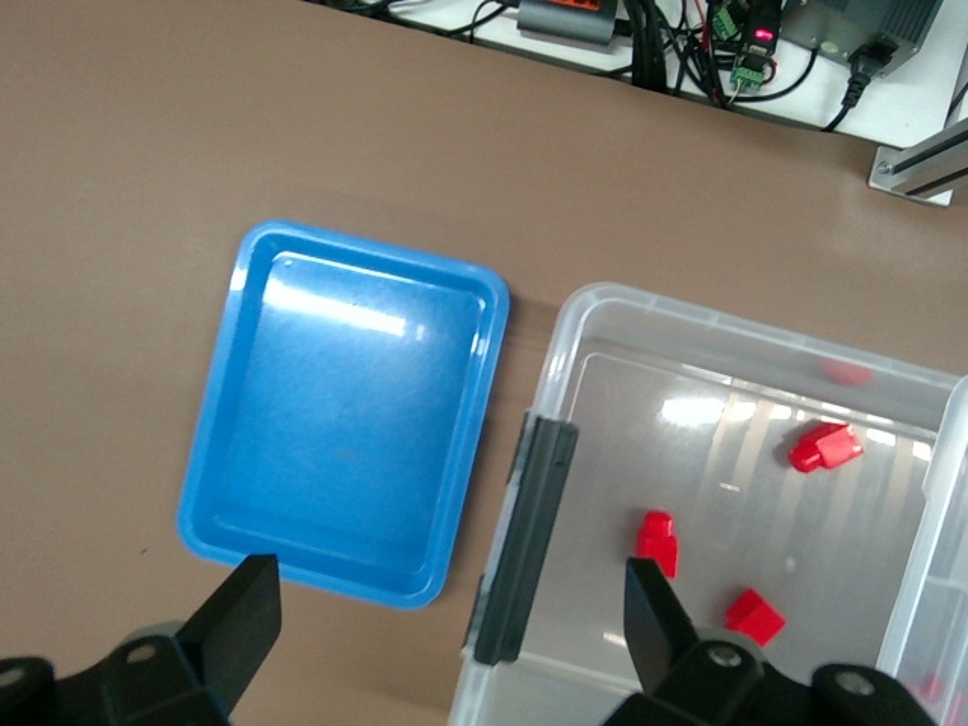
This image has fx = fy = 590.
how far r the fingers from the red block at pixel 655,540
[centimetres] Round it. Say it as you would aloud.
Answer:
forty-two centimetres
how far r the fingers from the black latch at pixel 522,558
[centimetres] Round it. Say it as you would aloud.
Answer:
twenty-six centimetres
